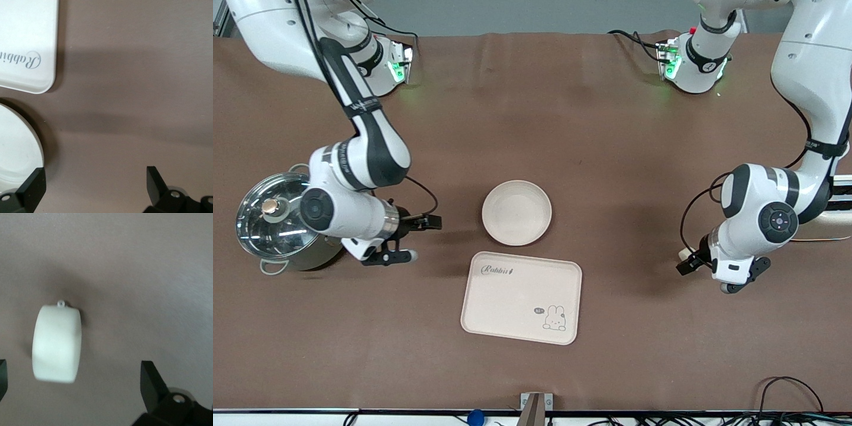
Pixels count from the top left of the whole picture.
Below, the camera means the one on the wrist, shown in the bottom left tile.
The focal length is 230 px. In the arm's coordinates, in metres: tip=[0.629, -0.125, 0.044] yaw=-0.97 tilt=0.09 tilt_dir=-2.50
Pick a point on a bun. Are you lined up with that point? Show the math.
Bun: at (57, 344)
Going straight down, the gripper lands at: (74, 367)
Gap right in the picture: about -0.012 m
Gap up in the picture: about 0.020 m
Picture right, in the arm's axes = (cos(yaw), sin(yaw)) = (cos(-0.97), sin(-0.97)) = (0.565, -0.825)
Picture up, in the arm's axes = (-sin(yaw), cos(yaw)) = (0.825, 0.565)
Move = gap right * picture right + gap up * picture up = -0.012 * (0.565, -0.825) + 0.020 * (0.825, 0.565) = (0.010, 0.021) m
Target = tip + move = (0.629, -0.125) + (0.010, 0.021) = (0.639, -0.104) m
Length of the move = sqrt(0.010^2 + 0.021^2) = 0.023 m
Lined up (within 0.02 m)? 0.023 >= 0.02, so no
